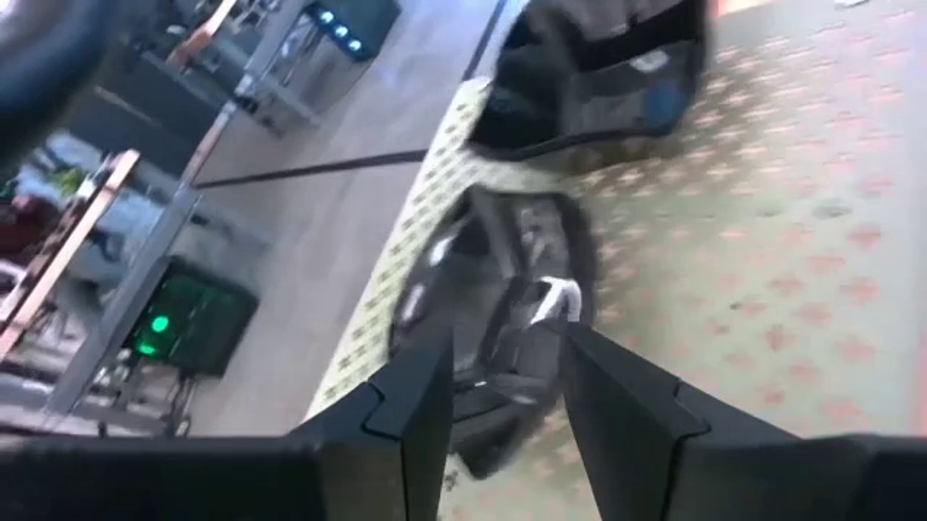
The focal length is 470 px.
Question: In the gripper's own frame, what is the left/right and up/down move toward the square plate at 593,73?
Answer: 1.8 in right, then 2.6 in up

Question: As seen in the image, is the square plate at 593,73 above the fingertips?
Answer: yes

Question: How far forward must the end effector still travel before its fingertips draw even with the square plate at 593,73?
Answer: 5.0 in

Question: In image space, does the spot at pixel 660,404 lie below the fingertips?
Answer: yes

